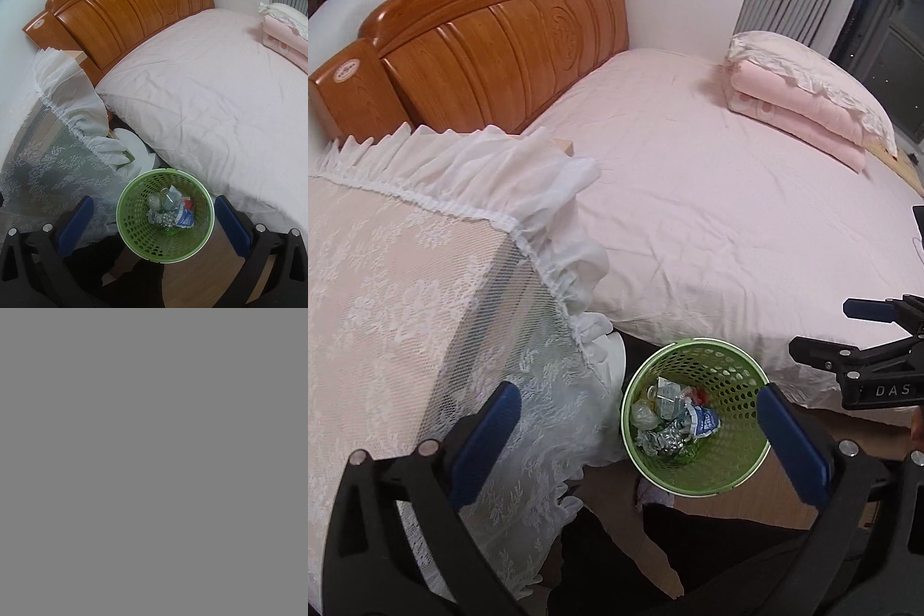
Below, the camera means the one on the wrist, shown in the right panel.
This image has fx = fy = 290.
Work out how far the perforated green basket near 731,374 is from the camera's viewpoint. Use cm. Maybe 51.9 cm.
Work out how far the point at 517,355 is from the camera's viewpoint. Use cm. Maybe 24.4 cm.
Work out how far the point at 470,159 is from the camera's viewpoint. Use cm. Maybe 20.7 cm.
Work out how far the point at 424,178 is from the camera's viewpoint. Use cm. Maybe 21.1 cm.
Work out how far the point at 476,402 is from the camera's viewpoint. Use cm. Maybe 19.5 cm.
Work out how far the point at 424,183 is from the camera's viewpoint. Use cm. Maybe 21.1 cm.
